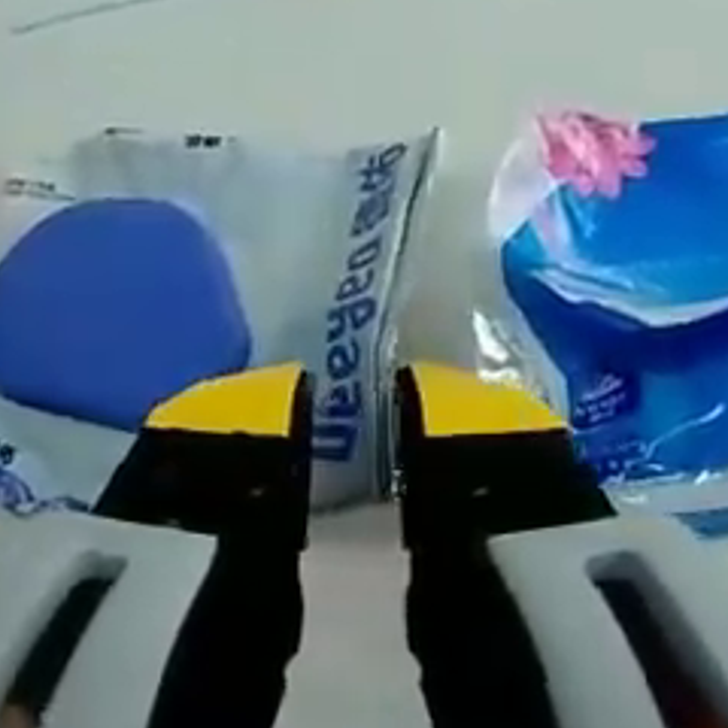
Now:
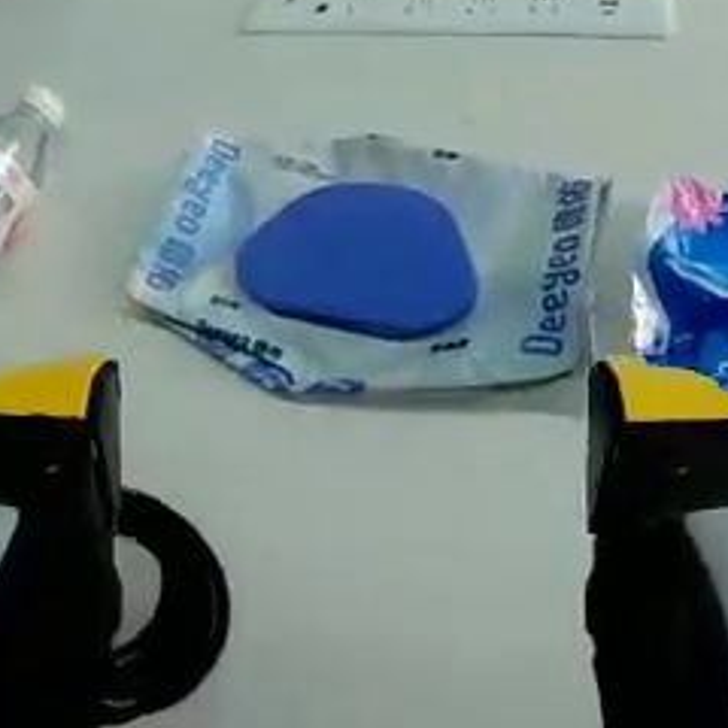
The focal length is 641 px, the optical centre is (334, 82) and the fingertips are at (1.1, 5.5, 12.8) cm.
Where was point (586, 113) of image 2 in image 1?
[415, 45]
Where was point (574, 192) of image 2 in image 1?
[382, 167]
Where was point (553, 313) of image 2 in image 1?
[342, 382]
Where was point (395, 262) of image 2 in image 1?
[138, 312]
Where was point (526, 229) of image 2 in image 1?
[315, 240]
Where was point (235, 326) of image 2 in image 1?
out of view
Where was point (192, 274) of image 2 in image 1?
out of view
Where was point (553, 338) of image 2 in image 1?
[343, 428]
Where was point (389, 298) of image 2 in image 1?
[130, 368]
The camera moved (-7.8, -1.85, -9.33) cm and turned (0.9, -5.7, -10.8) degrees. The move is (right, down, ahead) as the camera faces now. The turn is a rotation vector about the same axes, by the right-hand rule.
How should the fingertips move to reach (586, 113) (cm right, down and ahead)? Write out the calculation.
In image 1: (415, 45)
Lens distortion: too large to triangulate
Estimated depth ≈ 31.2 cm
Right of the camera ≈ 13.0 cm
Down from the camera ≈ 1.6 cm
Offset = (right, down, depth) - fingertips = (13.0, 1.6, 31.2) - (1.1, 5.5, 12.8) = (11.9, -3.9, 18.4) cm
Between the fingers? no
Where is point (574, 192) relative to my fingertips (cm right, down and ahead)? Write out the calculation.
In image 1: (382, 167)
Lens distortion: too large to triangulate
Estimated depth ≈ 26.2 cm
Right of the camera ≈ 10.4 cm
Down from the camera ≈ 4.8 cm
Offset = (right, down, depth) - fingertips = (10.4, 4.8, 26.2) - (1.1, 5.5, 12.8) = (9.3, -0.7, 13.4) cm
Between the fingers? no
